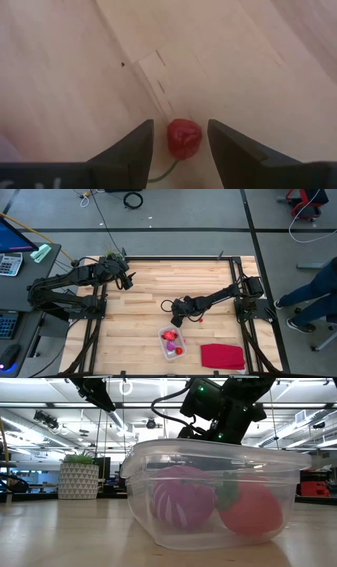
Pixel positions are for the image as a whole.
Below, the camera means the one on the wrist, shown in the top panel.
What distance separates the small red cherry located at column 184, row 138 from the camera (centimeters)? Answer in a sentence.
The small red cherry located at column 184, row 138 sits about 10.3cm away.
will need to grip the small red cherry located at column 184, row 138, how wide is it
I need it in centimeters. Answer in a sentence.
That'd be about 2.2cm.
